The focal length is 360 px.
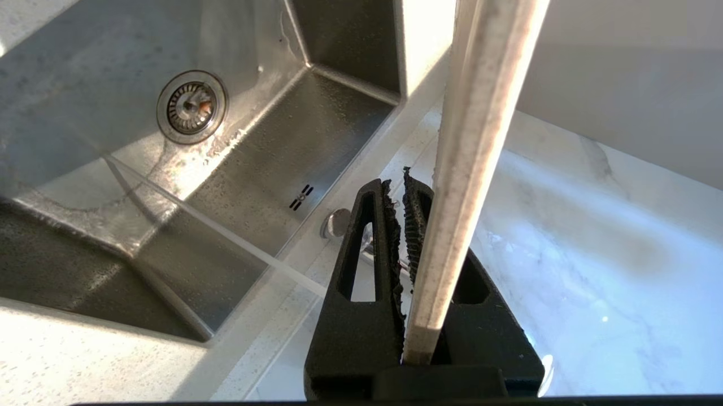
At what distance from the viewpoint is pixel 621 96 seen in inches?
22.99

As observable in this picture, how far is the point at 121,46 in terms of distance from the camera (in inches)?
16.80

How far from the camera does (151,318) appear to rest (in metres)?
0.446

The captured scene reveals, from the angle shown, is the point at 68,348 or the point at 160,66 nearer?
the point at 68,348

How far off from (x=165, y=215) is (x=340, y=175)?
29.1 centimetres

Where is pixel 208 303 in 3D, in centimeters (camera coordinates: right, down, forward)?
(-22.4, 14.5, 53.1)

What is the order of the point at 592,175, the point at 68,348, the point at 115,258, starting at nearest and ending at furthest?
1. the point at 68,348
2. the point at 115,258
3. the point at 592,175

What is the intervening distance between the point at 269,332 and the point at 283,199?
0.216 m

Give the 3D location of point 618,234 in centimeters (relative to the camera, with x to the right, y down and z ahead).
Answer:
(43.0, 5.1, 60.0)

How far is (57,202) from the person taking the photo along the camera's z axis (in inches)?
17.47

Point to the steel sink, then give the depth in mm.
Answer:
(255, 157), 633 mm

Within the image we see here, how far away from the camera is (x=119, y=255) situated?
541mm

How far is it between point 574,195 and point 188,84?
2.168ft

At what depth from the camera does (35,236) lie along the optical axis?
420mm

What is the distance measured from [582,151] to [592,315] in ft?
1.006

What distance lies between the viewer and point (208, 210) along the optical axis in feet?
1.956

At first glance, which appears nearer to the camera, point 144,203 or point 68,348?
point 68,348

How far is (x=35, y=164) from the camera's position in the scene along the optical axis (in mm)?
408
